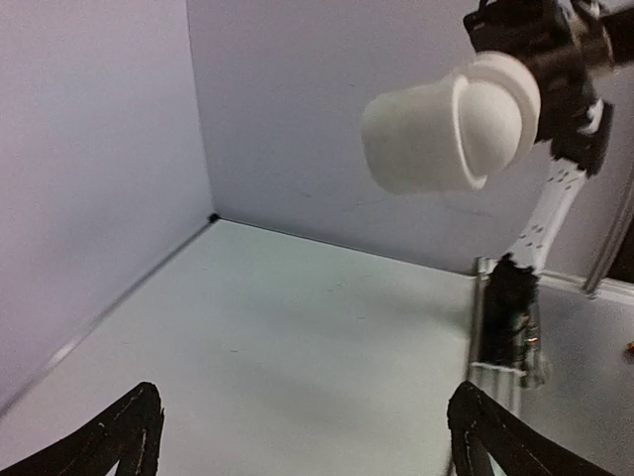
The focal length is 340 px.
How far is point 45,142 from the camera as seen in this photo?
1.568ft

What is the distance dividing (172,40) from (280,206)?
0.52 m

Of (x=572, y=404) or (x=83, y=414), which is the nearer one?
(x=572, y=404)

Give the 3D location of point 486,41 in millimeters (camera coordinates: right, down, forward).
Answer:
(113, -122, 171)

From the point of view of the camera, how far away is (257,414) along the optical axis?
464 mm

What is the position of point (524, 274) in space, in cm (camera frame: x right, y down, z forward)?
(34.8, 6.7, 46.6)

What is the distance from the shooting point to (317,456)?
40.2cm

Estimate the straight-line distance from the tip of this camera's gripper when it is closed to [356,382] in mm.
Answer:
463

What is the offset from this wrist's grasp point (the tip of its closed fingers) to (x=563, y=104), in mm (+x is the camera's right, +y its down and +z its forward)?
(159, -132, 66)

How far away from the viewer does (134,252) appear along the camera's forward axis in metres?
0.75

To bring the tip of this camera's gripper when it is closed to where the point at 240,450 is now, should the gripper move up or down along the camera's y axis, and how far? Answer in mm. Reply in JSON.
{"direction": "down", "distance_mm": 263}

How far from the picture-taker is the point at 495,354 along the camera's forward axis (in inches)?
19.79

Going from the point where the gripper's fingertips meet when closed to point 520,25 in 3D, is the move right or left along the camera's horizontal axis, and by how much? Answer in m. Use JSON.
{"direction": "right", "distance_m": 0.131}

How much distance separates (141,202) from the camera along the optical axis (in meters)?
0.74

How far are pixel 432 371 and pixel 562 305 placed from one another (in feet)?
1.18

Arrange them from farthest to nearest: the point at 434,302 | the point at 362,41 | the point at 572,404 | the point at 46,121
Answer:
the point at 434,302
the point at 362,41
the point at 46,121
the point at 572,404

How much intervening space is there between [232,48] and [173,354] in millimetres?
682

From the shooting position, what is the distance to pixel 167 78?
0.72m

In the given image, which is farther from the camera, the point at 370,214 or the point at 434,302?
the point at 370,214

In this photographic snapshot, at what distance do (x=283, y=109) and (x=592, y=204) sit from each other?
0.72 meters

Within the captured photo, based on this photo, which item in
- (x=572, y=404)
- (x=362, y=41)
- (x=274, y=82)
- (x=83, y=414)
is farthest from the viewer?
(x=274, y=82)

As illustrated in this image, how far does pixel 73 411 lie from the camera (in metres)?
0.43

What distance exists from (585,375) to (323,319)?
20.73 inches

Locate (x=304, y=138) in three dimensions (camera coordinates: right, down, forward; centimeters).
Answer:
(-0.9, -21.6, 75.7)

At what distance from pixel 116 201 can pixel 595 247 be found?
108.9 centimetres

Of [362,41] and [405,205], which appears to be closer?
[362,41]

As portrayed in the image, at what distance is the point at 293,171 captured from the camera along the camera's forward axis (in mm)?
813
